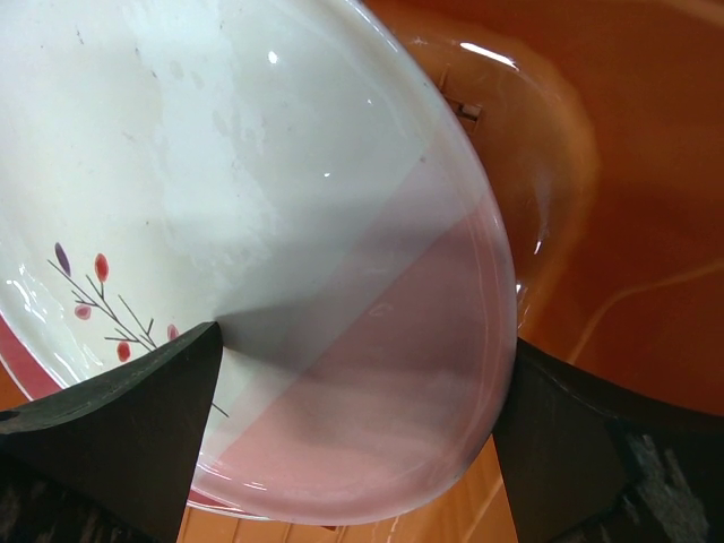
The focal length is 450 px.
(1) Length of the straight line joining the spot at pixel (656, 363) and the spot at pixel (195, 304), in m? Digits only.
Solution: 0.144
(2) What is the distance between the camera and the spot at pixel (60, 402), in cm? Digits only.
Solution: 8.3
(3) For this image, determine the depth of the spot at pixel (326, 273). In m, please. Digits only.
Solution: 0.122
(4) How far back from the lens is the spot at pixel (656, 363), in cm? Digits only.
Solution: 13.2
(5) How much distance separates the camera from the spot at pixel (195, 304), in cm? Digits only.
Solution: 14.3
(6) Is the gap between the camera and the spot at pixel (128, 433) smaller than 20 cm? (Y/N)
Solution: Y
